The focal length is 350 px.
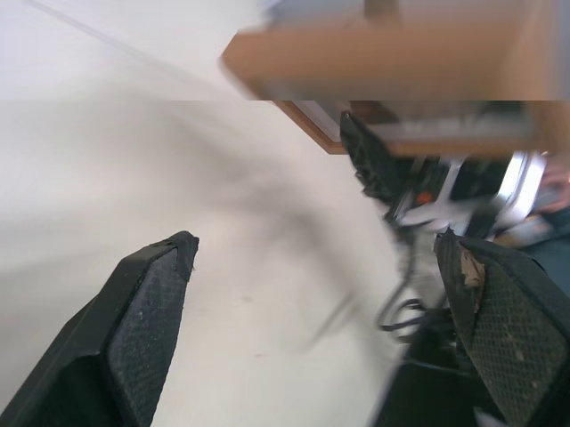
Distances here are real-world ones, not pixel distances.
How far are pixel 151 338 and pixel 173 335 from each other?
0.046 feet

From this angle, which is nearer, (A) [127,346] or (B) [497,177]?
(A) [127,346]

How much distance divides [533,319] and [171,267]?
0.075m

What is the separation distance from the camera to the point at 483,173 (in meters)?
0.203

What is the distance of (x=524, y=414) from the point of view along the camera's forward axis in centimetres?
6.4

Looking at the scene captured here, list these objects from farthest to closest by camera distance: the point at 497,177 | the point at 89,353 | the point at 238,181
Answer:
the point at 238,181 > the point at 497,177 > the point at 89,353

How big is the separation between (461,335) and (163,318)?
70 millimetres

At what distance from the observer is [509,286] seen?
0.068 m

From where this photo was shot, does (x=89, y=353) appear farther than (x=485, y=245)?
No

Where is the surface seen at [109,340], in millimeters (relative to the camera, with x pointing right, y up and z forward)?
(-29, -21, 58)

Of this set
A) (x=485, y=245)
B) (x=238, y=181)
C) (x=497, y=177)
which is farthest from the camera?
(x=238, y=181)

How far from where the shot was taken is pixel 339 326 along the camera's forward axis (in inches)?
14.83

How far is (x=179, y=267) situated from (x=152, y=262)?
0.015 m

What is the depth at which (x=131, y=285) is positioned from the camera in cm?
6.8

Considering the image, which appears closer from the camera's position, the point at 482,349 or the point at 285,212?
the point at 482,349

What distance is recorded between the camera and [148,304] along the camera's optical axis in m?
0.070

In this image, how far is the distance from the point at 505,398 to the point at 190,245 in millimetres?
81

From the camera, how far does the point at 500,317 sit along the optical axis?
7.0 centimetres

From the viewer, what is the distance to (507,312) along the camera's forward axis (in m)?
0.068

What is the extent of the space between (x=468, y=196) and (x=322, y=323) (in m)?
0.201

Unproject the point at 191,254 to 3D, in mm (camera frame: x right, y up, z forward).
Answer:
(-26, -11, 98)

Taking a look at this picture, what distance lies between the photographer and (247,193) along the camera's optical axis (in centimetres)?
31.5

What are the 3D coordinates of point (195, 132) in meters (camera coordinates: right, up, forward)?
(-0.072, 0.066, 0.281)
